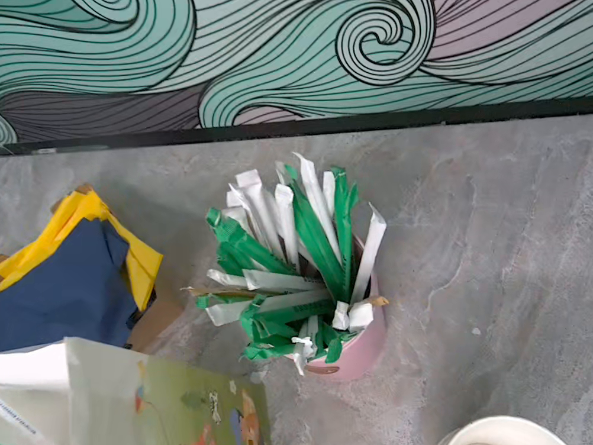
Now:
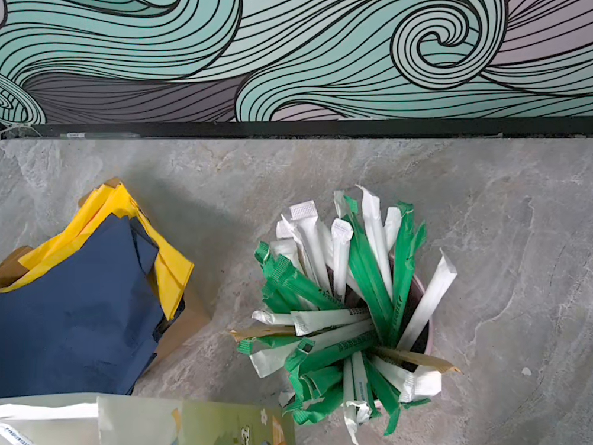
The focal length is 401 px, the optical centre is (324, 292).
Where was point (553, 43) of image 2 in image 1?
[479, 36]
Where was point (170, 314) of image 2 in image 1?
[143, 304]
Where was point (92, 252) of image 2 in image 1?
[65, 255]
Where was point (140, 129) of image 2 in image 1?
[109, 141]
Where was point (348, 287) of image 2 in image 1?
[300, 256]
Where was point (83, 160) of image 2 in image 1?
[55, 173]
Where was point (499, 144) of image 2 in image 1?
[441, 130]
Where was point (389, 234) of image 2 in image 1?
[328, 198]
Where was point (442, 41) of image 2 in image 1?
[381, 40]
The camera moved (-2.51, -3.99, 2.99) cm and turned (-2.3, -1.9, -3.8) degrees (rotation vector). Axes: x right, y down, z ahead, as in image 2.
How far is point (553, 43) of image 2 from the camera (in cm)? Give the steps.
In image 1: (479, 36)
Lens distortion: small, but non-square pixels can throw off triangulation
Estimated depth ≈ 40.6 cm
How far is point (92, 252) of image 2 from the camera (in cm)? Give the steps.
In image 1: (65, 255)
Lens distortion: small
With the camera's turn undone = (65, 255) rotated by (2.3, 1.9, 3.8) degrees = (86, 223)
Disparity in y = 223 - 252 = -29 px
Pixels from centre = 223 - 292 = -69 px
Depth = (focal length · move down - pixels from centre · move ahead) / disparity = (401 · (-3.99) - (-69) · 2.99) / (-29) = (-1599.99 - (-206.31)) / (-29) = -1393.68 / (-29) = 48.1 cm
